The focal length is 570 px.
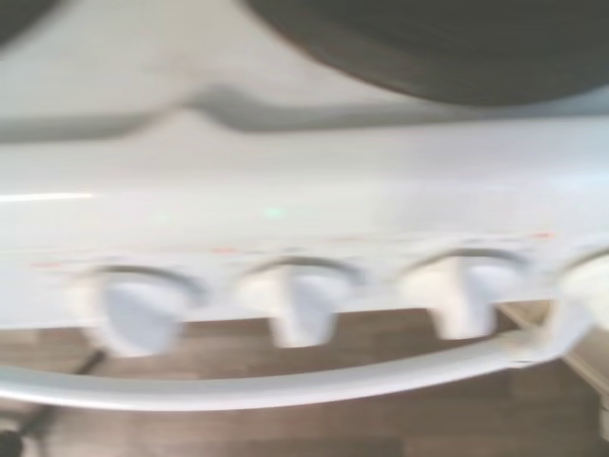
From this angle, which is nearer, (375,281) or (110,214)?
(110,214)

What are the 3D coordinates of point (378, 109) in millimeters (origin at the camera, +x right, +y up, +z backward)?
(23, 42, -197)

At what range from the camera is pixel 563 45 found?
0.19 metres

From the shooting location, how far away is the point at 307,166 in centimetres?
18.5

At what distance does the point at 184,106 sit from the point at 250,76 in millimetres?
25

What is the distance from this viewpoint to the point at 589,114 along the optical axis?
195mm

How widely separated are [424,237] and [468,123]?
0.05 m

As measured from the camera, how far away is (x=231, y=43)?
0.636 feet

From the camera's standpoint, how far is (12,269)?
21.5 cm

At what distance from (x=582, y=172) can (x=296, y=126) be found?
3.80 inches

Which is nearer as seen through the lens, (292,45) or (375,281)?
(292,45)

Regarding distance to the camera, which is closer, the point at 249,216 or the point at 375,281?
the point at 249,216

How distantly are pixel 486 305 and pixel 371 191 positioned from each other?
8.7 centimetres

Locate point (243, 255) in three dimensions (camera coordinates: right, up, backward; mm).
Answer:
(-26, -9, -217)

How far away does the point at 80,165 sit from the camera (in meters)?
0.18

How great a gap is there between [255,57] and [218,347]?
104.9 cm

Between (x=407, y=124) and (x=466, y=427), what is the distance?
121.9 cm

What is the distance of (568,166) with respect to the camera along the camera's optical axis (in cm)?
19.0

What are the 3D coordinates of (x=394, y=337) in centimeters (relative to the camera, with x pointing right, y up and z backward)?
(17.2, -22.2, -119.9)

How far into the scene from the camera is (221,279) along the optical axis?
0.23 m

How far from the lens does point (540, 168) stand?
0.621 feet
